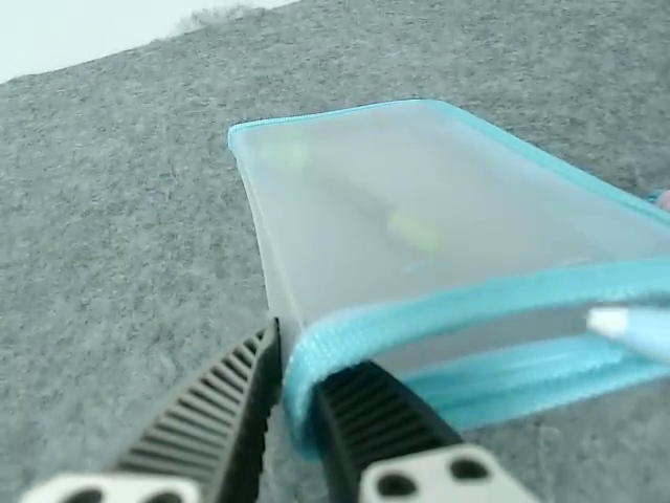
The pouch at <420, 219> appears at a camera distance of 21.6 centimetres.
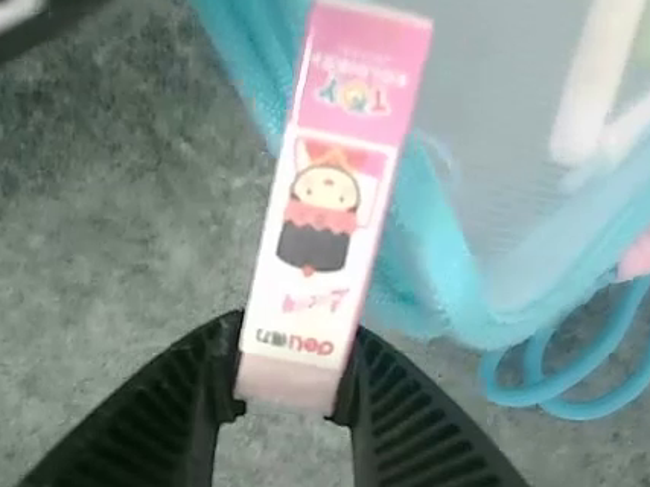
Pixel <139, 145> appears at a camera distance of 20.5 centimetres.
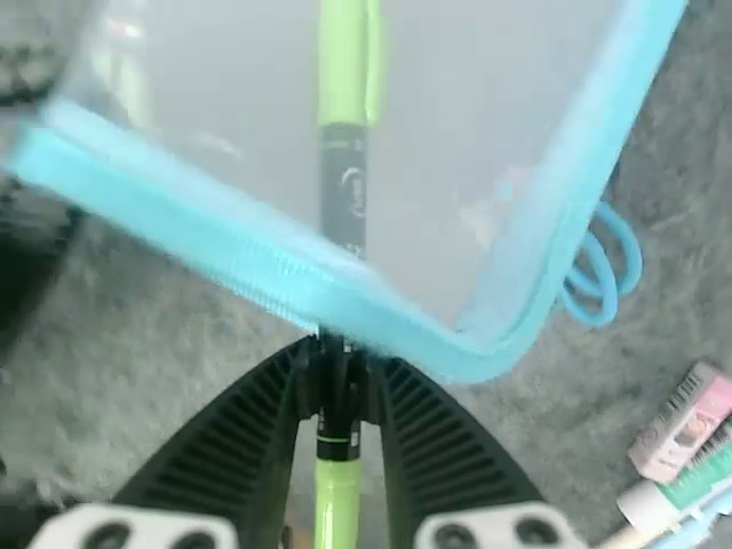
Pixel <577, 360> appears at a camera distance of 24.2 centimetres.
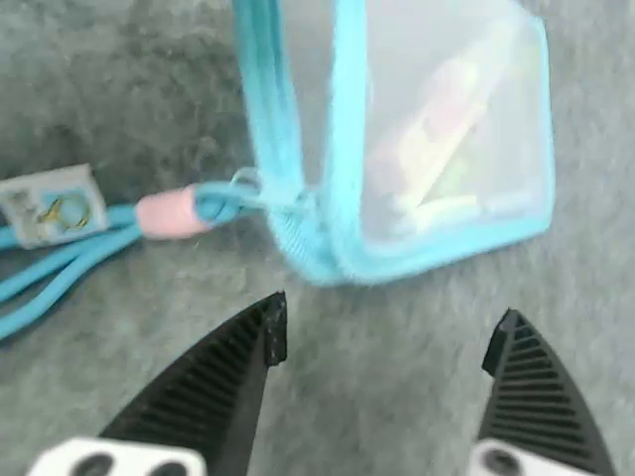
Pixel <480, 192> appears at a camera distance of 26.3 centimetres.
